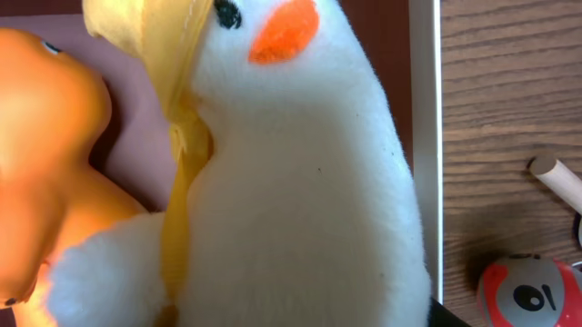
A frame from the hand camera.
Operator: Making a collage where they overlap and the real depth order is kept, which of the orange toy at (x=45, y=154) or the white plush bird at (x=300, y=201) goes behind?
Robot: The orange toy
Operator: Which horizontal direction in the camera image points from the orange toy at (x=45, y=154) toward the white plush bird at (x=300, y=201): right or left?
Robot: Right
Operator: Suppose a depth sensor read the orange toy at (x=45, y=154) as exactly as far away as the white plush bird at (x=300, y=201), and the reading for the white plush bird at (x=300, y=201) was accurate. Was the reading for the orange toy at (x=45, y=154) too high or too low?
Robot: Too low
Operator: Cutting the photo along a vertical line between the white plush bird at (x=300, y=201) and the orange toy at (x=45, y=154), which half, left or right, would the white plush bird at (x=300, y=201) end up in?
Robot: Right
